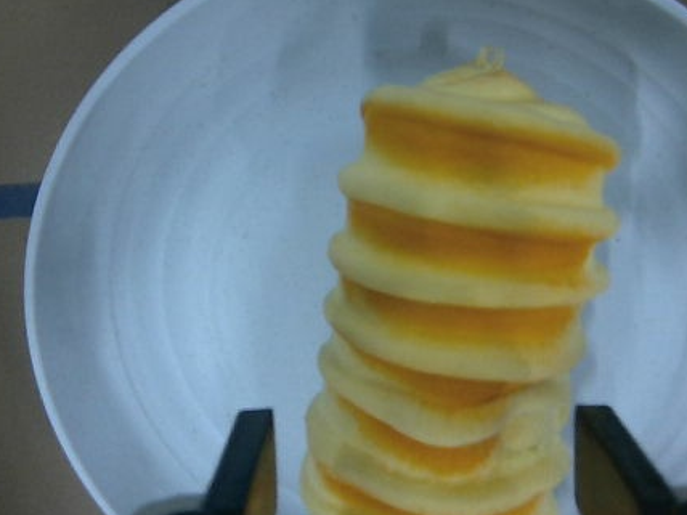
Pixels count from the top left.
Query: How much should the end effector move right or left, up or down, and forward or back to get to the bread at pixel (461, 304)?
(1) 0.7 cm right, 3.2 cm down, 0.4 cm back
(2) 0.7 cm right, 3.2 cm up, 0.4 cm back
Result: 2
